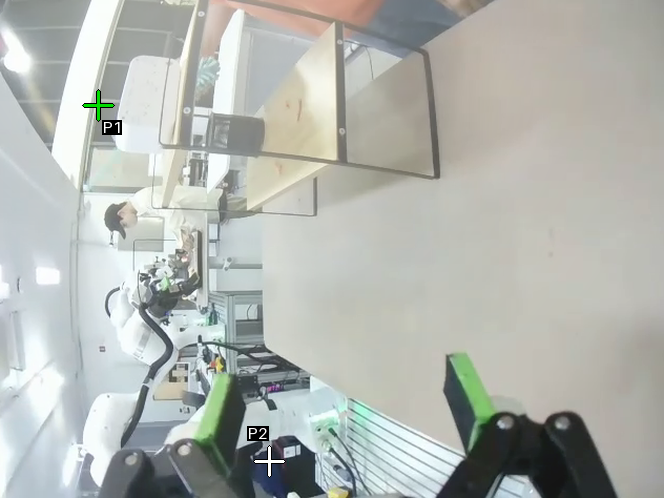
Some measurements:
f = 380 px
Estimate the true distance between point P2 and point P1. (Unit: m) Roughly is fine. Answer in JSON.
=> {"answer_m": 5.6}
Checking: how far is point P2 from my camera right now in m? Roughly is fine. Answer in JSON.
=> {"answer_m": 2.0}
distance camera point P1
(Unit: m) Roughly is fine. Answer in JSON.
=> {"answer_m": 4.9}
